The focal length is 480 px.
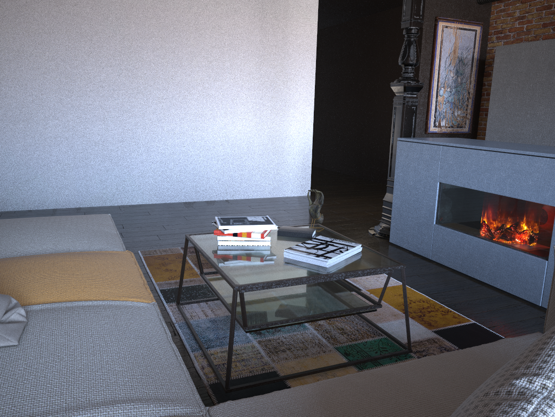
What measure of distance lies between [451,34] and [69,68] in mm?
4630

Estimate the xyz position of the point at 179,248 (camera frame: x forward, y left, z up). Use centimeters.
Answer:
(352, 72, -27)

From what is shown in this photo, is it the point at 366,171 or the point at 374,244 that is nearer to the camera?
the point at 374,244

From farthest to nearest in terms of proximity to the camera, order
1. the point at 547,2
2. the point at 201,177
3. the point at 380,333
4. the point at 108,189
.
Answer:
1. the point at 547,2
2. the point at 201,177
3. the point at 108,189
4. the point at 380,333

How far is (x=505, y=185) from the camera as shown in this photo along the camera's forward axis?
9.18 feet

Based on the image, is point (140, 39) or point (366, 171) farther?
point (366, 171)

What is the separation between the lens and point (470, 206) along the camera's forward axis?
3081 millimetres

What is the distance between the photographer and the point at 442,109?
6390 mm

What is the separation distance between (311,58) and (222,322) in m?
4.01

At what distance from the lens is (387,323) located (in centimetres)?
238

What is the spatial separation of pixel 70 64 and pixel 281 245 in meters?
3.43

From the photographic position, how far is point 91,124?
15.6 ft

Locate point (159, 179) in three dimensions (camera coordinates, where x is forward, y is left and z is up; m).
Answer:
(5.13, 1.26, 0.34)

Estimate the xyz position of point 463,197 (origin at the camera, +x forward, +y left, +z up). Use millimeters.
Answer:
(3130, -1209, 93)

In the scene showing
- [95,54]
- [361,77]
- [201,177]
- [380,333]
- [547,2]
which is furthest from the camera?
[361,77]

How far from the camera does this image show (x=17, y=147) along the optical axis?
4.54m

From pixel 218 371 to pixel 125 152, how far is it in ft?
11.7

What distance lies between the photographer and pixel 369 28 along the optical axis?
711cm

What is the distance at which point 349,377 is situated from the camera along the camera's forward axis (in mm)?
1232

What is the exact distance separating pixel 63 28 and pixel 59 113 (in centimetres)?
79

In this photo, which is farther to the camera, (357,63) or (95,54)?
(357,63)

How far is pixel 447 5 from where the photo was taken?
615 centimetres

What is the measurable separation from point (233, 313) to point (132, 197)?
3.64m
